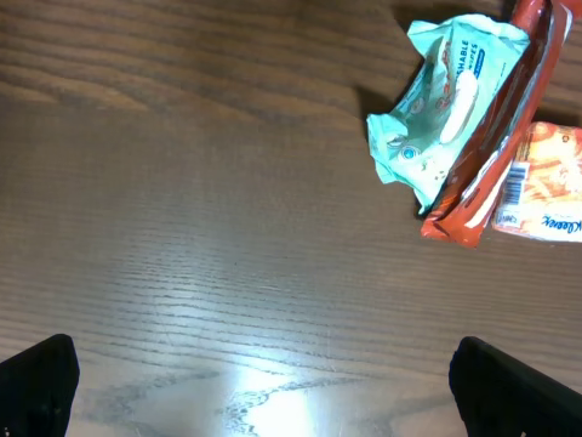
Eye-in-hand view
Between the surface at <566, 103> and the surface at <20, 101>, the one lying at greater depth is the surface at <566, 103>.
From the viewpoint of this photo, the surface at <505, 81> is 251 millimeters away.
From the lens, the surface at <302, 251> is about 283 millimeters away.
